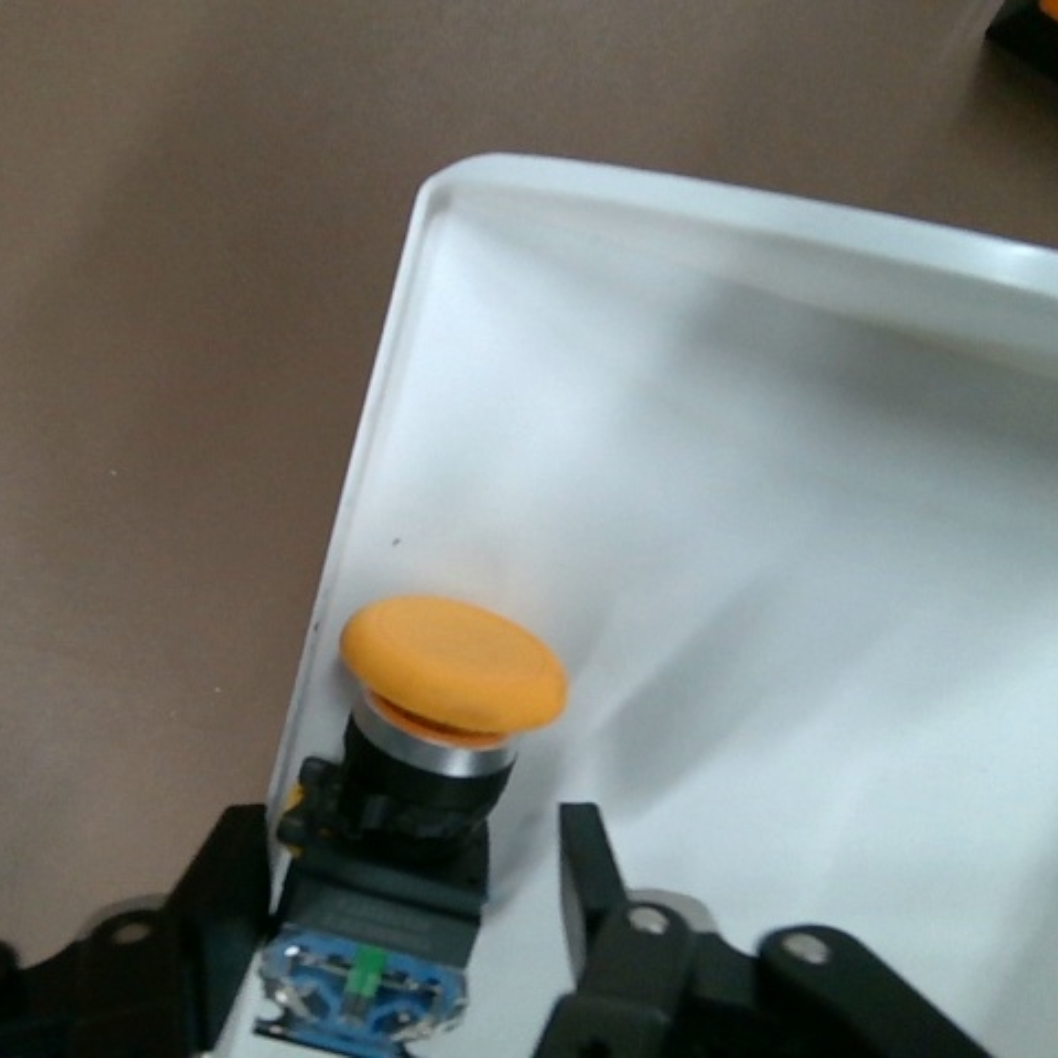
**How far is the orange cap at (450, 662) from me, looking through this camera?
a: 67 millimetres
b: 134 millimetres
c: 269 millimetres**
b

**how long is the thing, the orange cap at (450, 662)
a: 22 millimetres
b: 108 millimetres
c: 63 millimetres
d: 37 millimetres**
d

